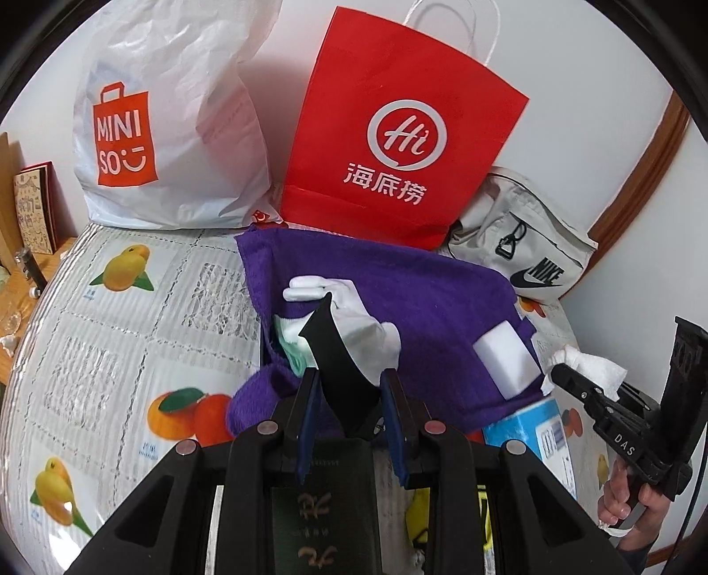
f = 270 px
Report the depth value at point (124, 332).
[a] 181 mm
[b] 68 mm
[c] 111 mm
a
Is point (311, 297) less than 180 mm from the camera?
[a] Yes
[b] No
b
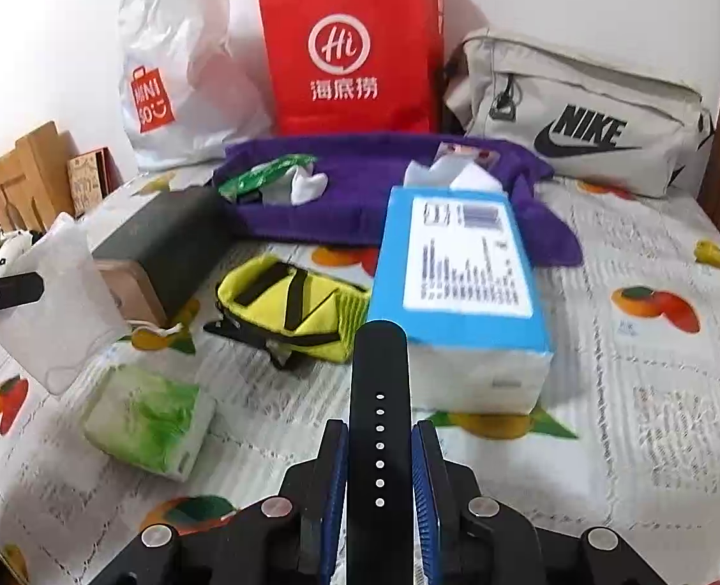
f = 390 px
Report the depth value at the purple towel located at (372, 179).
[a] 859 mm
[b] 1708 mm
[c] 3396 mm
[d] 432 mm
d
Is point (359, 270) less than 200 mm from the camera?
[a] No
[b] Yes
a
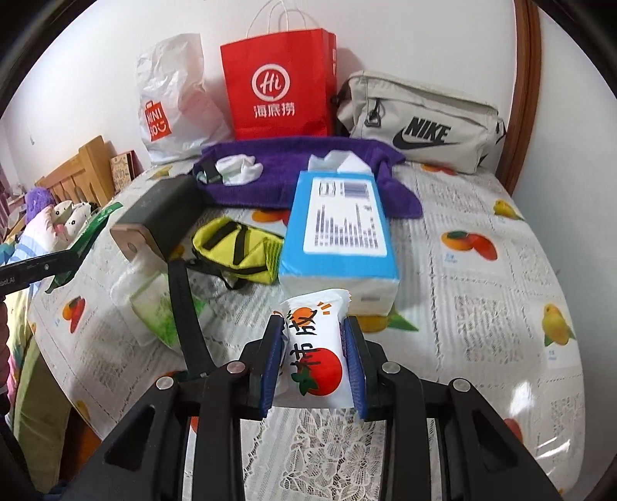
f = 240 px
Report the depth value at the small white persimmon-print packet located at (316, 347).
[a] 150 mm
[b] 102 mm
b
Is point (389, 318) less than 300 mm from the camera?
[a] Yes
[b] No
a
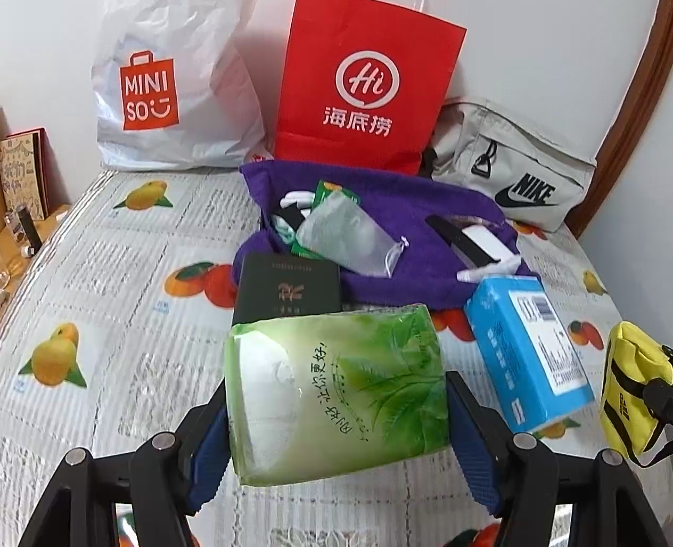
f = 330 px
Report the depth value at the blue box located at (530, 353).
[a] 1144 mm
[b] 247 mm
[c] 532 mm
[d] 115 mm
b
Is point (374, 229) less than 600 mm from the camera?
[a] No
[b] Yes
b
